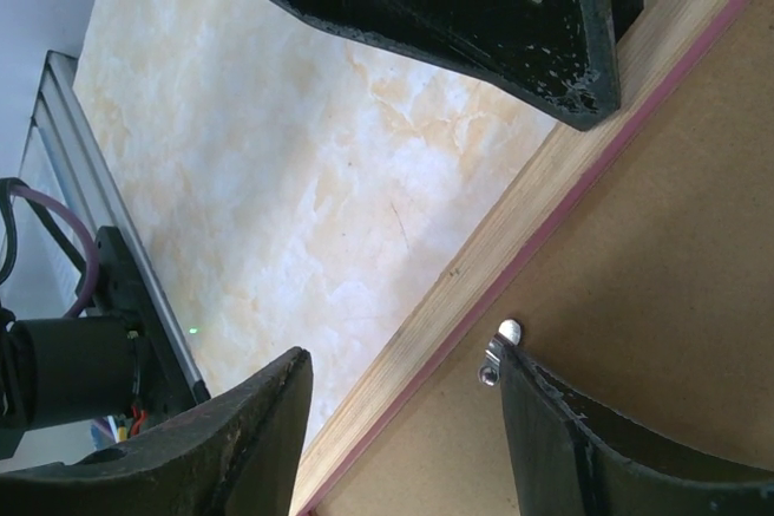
quick check: the small metal clip located at 511,331 left or right of the tool tip
Answer:
right
quick check: the brown backing board located at 712,298 left or right of the tool tip
Answer:
right
Measured only along the gripper's pointing direction, how far away from the fingertips is the small metal clip located at 511,331?
Answer:
roughly 0.7 cm
